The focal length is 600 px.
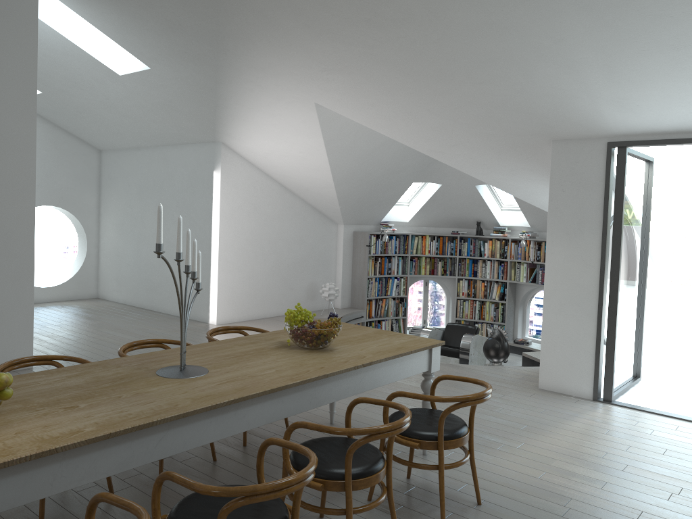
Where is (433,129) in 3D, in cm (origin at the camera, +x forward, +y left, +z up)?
(634, -93, 119)

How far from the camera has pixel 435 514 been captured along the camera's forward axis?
3.33 metres

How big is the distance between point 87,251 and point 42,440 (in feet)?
29.7

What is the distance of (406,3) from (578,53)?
4.47ft

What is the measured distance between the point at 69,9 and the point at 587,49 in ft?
18.5

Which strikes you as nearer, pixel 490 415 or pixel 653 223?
pixel 490 415

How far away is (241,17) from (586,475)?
182 inches

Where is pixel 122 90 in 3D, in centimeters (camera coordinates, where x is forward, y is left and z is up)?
(779, 291, 197)

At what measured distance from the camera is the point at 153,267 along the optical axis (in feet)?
31.5

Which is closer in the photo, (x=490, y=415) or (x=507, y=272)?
(x=490, y=415)

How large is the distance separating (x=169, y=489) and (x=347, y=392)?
1207 mm

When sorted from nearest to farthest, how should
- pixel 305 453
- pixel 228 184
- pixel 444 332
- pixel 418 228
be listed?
pixel 305 453, pixel 228 184, pixel 444 332, pixel 418 228

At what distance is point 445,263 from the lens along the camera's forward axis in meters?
11.2

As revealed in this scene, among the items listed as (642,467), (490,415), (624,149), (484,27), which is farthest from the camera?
(624,149)

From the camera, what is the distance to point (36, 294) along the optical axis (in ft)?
32.4

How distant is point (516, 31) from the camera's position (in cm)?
454

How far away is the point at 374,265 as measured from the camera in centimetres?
1070

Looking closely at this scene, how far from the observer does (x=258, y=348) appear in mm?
3718

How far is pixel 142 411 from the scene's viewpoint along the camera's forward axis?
2.48m

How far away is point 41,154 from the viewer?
982 centimetres

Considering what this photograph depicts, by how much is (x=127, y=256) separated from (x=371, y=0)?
697cm

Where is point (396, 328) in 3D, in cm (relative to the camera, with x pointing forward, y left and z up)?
(1101, -93, -159)

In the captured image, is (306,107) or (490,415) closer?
(490,415)
